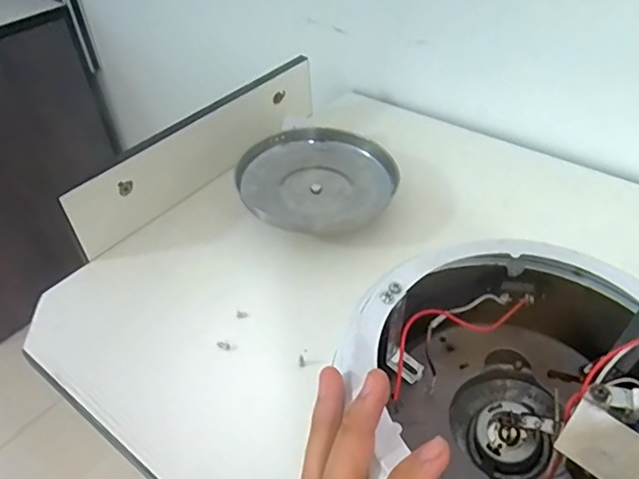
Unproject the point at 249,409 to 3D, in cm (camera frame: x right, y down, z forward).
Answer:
(-6.6, 16.3, 50.9)

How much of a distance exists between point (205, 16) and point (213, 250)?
952 millimetres

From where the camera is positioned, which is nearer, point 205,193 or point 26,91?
point 205,193

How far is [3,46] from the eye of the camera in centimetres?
116.3

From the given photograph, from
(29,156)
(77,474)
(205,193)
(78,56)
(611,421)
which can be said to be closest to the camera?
(611,421)

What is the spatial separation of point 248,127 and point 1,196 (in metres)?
1.209

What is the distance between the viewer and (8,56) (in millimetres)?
1205

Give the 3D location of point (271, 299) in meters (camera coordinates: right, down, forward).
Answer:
(-0.050, 0.063, 0.558)

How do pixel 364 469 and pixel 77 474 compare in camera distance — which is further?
pixel 77 474

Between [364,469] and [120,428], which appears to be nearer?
[364,469]

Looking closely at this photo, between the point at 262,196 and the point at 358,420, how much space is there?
1.341ft

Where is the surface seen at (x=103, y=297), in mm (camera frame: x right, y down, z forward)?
(-226, 61, 561)

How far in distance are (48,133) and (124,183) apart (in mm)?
1082

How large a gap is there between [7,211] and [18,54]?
57.5cm

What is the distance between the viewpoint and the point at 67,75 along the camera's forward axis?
1.379 m

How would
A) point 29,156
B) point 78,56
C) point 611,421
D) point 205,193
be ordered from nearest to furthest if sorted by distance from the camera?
1. point 611,421
2. point 205,193
3. point 78,56
4. point 29,156

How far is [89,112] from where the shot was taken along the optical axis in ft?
5.008

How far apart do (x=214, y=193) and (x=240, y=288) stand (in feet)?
0.539

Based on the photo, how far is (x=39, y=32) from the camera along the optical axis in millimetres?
1192

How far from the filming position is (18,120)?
1411mm

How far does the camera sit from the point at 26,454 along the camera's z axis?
119.4 centimetres

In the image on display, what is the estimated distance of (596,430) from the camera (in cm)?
27.6

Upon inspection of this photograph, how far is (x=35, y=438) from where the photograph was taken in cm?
120.2
